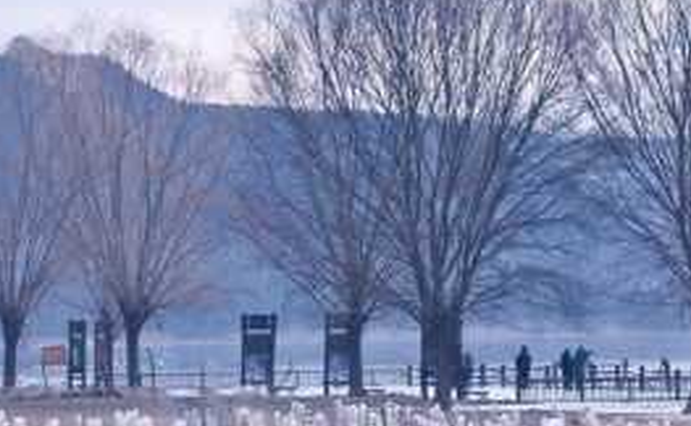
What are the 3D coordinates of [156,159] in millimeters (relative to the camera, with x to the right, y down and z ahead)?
(-6324, -1802, 64533)

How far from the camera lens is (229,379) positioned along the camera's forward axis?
7158 cm

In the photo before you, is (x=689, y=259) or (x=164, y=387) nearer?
(x=689, y=259)

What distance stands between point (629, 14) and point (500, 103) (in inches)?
163

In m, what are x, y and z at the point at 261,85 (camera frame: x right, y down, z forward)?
(-2.40, -3.64, 55.07)

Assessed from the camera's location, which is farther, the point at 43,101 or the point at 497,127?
the point at 43,101

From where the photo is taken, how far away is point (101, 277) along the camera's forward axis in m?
63.0

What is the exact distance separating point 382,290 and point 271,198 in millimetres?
5650

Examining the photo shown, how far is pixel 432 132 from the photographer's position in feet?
175

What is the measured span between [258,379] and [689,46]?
656 inches

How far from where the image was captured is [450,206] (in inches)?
2082

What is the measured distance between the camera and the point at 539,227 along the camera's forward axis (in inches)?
2089

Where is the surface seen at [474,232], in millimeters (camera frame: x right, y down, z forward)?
(3400, 519, 51038)

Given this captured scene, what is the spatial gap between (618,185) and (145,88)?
20.6m

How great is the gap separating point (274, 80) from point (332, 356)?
26.4 ft

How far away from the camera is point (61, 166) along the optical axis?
6654 centimetres

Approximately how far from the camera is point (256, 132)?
57.9 m

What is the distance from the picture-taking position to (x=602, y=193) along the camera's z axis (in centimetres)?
5342

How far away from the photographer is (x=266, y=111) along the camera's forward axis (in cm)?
5691

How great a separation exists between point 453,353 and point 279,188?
8694mm
